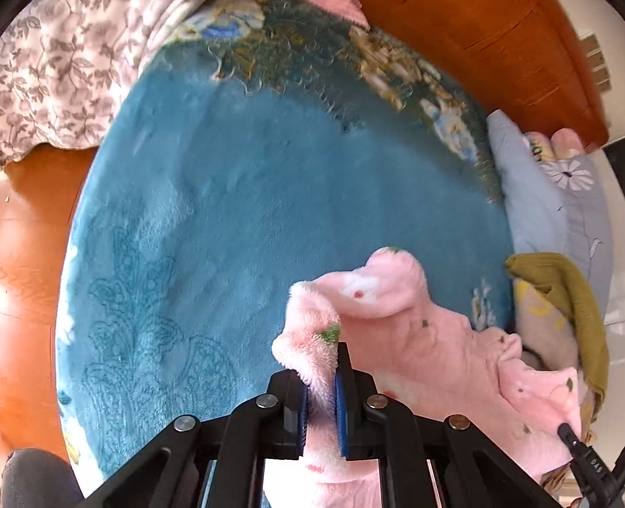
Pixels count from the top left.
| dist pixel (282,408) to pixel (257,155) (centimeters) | 21.3 |
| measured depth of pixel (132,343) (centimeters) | 14.3 |
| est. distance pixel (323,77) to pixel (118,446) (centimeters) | 46.4 |
